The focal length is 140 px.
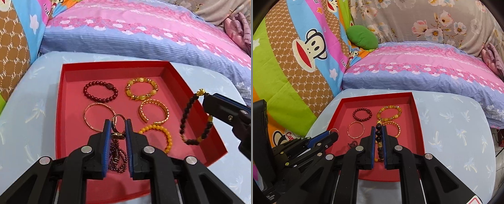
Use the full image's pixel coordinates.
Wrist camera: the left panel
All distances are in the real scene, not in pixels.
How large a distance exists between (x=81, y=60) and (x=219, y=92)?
0.41m

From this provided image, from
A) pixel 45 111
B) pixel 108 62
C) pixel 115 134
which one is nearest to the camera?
pixel 115 134

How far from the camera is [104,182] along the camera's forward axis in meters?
0.17

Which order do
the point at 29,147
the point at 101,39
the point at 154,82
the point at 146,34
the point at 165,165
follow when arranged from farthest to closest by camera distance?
1. the point at 146,34
2. the point at 101,39
3. the point at 154,82
4. the point at 29,147
5. the point at 165,165

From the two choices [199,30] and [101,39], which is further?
[199,30]

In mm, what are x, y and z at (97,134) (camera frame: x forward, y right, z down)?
(101, -21, 25)

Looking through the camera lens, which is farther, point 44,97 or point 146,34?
point 146,34

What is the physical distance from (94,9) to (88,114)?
55.4 centimetres

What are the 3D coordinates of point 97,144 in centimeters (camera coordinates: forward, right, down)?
(9.0, -1.9, 2.9)

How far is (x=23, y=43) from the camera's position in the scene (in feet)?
0.78

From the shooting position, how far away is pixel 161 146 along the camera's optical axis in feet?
0.72

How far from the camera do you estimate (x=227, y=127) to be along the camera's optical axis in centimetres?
26.5

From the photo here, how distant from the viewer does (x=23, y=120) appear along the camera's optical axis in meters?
0.20

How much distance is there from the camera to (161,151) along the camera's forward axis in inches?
3.14

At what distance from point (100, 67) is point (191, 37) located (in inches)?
18.88

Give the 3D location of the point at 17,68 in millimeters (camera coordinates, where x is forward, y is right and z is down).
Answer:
(235, -246, -69)

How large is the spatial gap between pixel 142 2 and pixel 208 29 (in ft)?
1.71

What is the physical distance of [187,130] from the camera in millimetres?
246

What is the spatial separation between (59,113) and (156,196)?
0.17 meters

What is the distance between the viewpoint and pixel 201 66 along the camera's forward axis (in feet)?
1.46

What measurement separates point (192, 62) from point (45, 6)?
564 mm

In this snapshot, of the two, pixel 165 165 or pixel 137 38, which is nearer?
pixel 165 165

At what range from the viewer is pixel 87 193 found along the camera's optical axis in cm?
15.5
